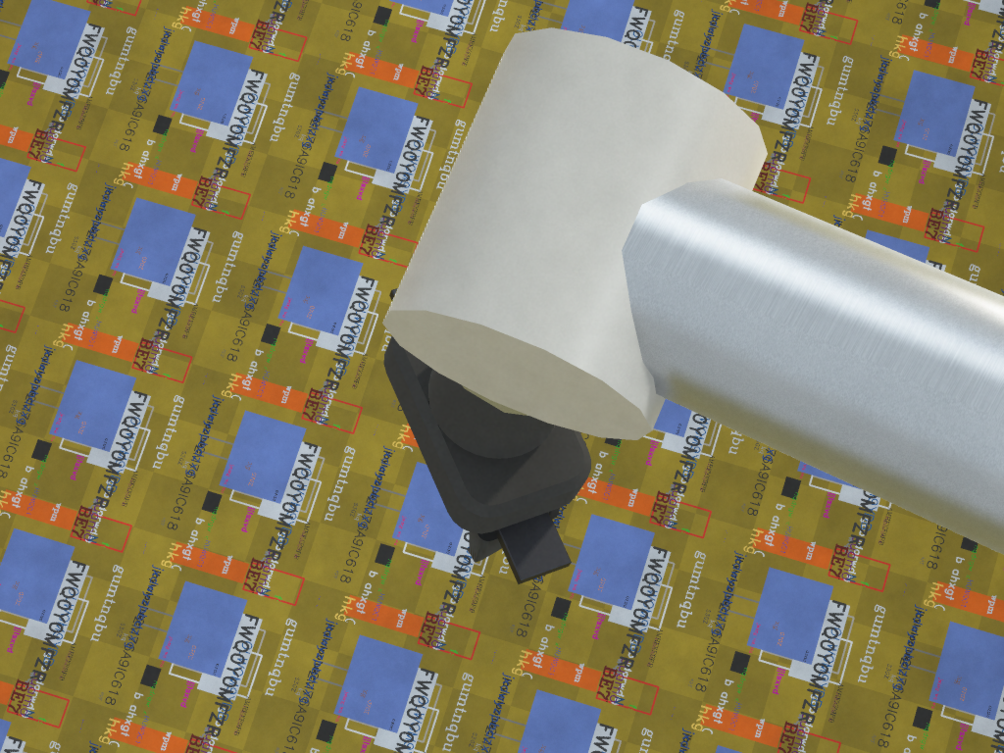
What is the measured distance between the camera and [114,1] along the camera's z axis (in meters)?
2.200

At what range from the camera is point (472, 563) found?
2.052 meters

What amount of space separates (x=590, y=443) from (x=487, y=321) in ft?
4.283

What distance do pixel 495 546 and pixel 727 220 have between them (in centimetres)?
25.8

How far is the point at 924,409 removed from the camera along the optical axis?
0.743 meters

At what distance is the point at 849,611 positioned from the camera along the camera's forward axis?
2029 mm

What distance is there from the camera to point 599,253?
78.1cm

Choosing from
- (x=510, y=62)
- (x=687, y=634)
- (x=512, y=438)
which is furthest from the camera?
(x=687, y=634)

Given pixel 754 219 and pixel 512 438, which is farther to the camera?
pixel 512 438

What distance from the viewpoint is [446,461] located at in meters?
0.945

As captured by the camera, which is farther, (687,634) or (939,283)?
(687,634)

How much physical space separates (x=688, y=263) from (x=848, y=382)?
6.5 cm

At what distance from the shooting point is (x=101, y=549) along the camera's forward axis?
2.067m

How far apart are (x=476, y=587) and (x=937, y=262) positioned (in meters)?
0.485

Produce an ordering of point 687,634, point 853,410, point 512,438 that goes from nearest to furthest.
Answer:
point 853,410
point 512,438
point 687,634

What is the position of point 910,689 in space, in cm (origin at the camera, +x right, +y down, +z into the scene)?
(33.4, 25.6, 201.0)

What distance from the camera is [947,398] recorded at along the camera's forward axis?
2.428 ft

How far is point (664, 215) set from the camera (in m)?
0.785

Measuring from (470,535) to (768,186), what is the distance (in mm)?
1176

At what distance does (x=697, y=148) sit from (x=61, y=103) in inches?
57.53

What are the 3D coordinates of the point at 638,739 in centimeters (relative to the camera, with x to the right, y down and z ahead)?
(11.2, 29.7, 200.8)

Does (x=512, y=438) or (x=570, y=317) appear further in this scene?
(x=512, y=438)

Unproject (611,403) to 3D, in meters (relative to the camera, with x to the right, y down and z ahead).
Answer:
(0.036, 0.009, 0.801)
